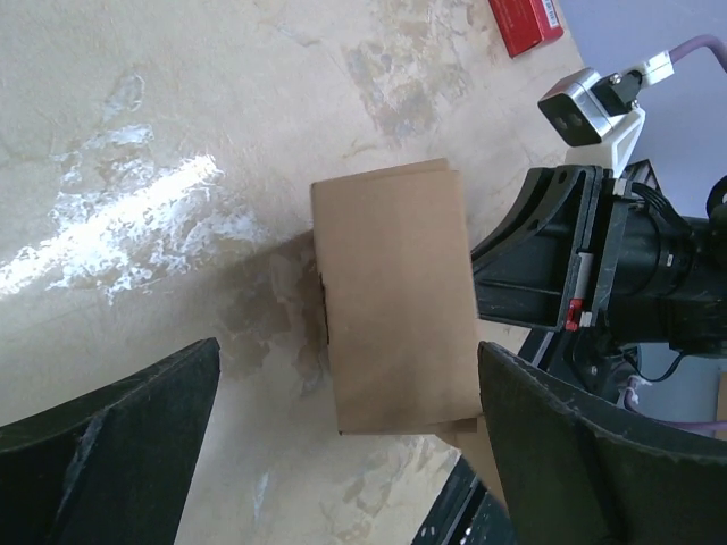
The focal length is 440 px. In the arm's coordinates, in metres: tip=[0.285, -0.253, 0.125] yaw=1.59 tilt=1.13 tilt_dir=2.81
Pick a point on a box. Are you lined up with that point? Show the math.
Box: at (528, 23)
Spot straight below the gripper: (224, 350)
Gap right in the image ≈ 0.272 m
Gap up in the image ≈ 0.321 m
Image right, in the arm's axes = (cos(yaw), sin(yaw)) = (cos(1.59), sin(1.59)) = (-0.019, 1.000)
Image up, in the arm's axes = (-sin(yaw), cos(yaw)) = (-1.000, -0.019)
Move = gap right * image right + gap up * image up = 0.272 * (-0.019, 1.000) + 0.321 * (-1.000, -0.019) = (-0.326, 0.266) m
Target = tip + move = (0.285, -0.253) + (-0.326, 0.266) = (-0.041, 0.013) m
Distance to move = sqrt((-0.326)^2 + 0.266^2) = 0.421 m
Lined up (within 0.02 m)? 0.421 >= 0.02, so no
